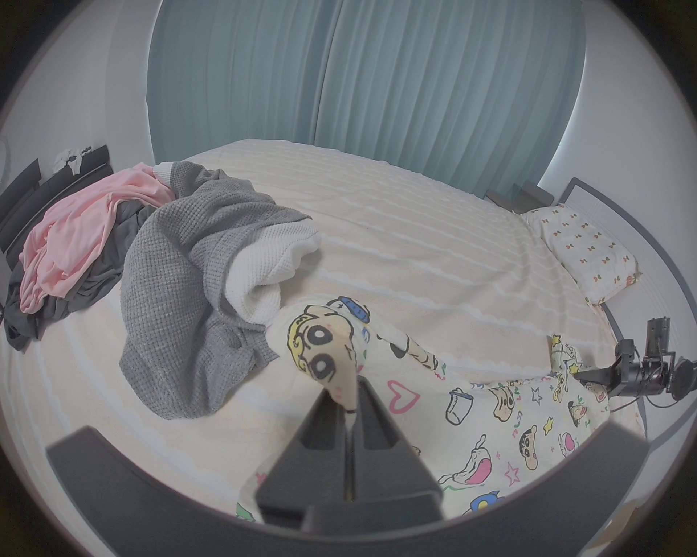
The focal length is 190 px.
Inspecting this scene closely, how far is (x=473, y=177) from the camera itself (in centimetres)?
108.1

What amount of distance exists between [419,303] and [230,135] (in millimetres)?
1659

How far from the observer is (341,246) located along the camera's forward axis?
0.278 m

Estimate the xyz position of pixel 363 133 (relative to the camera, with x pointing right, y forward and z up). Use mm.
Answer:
(101, 997, 905)

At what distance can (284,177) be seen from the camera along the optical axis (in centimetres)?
44.5

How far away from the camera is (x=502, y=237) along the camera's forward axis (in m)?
0.497

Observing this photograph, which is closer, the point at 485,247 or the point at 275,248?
the point at 275,248

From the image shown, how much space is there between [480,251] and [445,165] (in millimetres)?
1036

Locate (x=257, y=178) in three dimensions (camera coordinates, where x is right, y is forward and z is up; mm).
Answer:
(-229, 419, 255)

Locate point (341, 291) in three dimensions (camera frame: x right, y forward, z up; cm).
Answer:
(-0.7, 21.8, -1.5)

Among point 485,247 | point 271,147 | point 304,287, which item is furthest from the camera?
point 271,147

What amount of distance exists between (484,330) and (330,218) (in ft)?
0.981

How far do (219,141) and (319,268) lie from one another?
163.2 cm

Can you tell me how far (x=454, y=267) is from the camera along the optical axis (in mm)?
303

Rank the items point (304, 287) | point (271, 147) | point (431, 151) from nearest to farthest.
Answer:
point (304, 287)
point (271, 147)
point (431, 151)

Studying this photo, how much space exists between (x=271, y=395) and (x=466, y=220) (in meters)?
0.638

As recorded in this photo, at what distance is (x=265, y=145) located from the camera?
0.747 meters

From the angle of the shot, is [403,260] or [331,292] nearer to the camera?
[331,292]

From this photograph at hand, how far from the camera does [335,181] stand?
0.484 meters

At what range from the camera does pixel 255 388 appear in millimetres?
128

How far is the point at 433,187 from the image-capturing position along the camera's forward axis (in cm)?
70.4

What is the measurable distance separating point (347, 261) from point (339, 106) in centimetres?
119.8

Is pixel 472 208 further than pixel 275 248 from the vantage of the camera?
Yes
